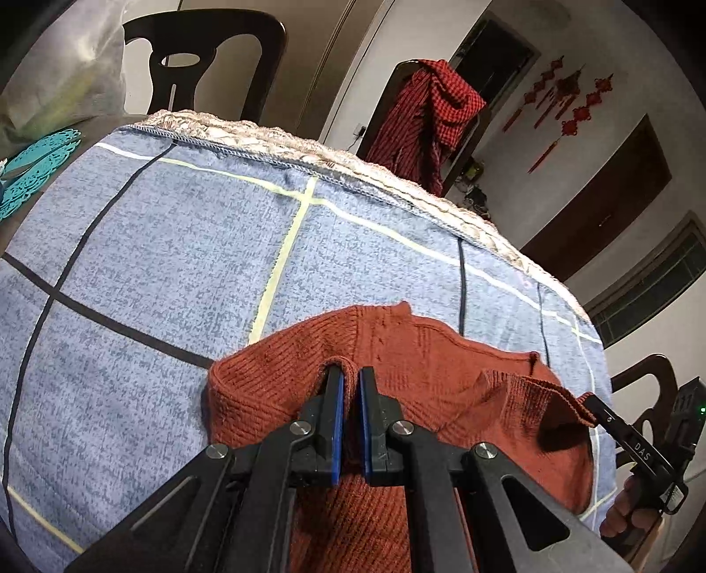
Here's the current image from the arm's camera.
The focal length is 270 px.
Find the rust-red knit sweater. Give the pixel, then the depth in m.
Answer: x=424, y=362, 0.190 meters
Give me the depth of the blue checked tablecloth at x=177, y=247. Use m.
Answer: 0.163
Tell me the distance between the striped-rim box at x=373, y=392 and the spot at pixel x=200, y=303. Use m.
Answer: No striped-rim box visible.
